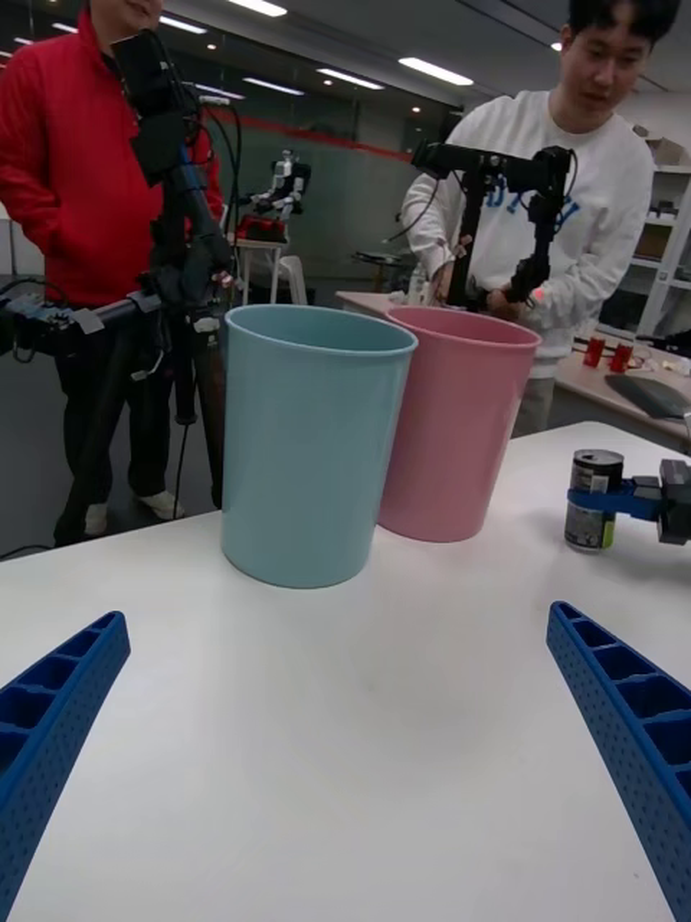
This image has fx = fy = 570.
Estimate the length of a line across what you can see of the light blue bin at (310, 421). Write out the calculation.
Actual span ≈ 25.2 cm
Edge pixels: (316, 587), (322, 309)
Span in pixels = √((322 − 316)² + (587 − 309)²) = 278 px
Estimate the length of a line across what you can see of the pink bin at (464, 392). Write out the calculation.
Actual span ≈ 24.4 cm
Edge pixels: (445, 541), (466, 313)
Span in pixels = √((466 − 445)² + (541 − 313)²) = 229 px
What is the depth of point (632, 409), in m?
1.336
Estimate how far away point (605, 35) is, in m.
0.936
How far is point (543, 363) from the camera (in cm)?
130.3
